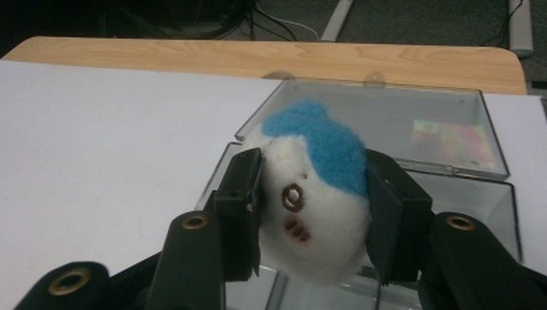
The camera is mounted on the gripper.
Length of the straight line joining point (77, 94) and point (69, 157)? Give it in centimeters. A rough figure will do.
12
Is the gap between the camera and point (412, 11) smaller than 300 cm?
yep
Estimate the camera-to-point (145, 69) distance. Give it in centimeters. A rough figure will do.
44
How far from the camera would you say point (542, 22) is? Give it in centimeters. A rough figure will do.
120
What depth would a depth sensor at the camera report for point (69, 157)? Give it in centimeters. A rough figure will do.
33
